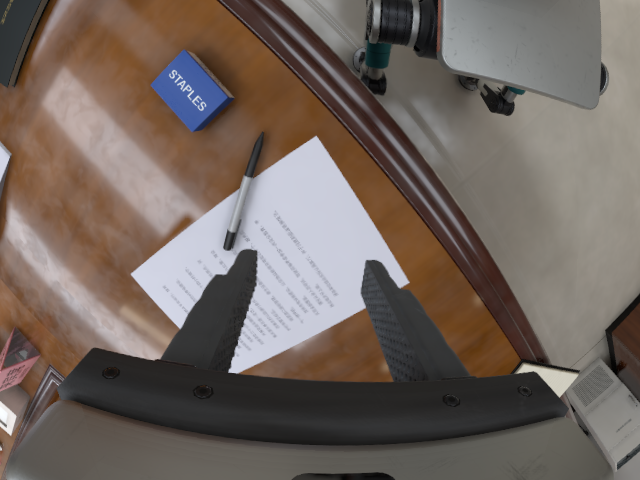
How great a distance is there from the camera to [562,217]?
120.4cm

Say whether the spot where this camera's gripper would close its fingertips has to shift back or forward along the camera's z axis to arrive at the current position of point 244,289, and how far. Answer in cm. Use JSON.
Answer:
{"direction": "back", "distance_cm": 5.3}

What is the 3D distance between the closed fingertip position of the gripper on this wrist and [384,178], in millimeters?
182

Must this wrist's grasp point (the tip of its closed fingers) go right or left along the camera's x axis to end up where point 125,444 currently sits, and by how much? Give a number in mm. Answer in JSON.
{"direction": "left", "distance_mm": 30}

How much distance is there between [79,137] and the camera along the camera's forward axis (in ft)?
1.029

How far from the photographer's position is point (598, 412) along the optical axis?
4.367ft

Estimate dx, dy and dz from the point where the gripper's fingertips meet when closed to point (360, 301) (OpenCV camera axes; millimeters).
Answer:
(57, 57, 199)

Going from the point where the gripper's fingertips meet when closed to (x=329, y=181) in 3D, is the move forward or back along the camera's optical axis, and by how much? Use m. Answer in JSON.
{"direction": "forward", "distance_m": 0.140}

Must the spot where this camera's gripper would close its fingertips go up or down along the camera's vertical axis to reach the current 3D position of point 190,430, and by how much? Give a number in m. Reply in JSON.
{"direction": "down", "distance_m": 0.018}

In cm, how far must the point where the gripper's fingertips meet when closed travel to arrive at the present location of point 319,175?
16.4

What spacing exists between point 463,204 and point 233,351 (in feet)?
3.979

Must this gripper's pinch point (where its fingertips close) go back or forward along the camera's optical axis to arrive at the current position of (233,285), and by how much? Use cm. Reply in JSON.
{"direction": "back", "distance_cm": 6.2}

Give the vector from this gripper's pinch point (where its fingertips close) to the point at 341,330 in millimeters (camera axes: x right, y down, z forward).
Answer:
(35, 99, 216)

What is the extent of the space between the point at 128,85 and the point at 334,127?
23.9cm

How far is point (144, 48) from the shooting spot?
11.10 inches

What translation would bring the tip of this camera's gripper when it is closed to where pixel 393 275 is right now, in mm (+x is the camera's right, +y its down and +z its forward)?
(96, 23, 186)

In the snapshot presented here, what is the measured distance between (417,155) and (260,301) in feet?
0.846

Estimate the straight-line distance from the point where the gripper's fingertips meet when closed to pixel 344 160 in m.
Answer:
0.172

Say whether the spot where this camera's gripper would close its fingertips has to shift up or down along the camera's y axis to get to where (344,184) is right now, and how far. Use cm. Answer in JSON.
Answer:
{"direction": "up", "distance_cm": 8.0}

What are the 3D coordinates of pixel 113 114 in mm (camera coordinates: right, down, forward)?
(-238, -145, 307)
